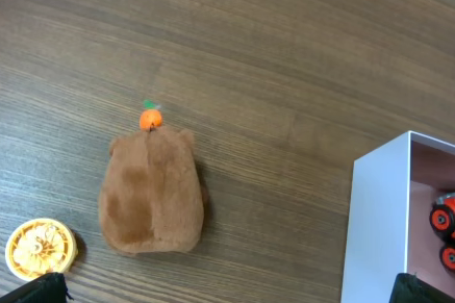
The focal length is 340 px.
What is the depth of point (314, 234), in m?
0.356
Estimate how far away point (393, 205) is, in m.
0.301
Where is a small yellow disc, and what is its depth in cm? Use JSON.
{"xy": [41, 247], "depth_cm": 27.2}
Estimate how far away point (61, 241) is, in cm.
27.8
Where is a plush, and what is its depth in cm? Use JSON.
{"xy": [150, 197], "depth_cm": 25.1}
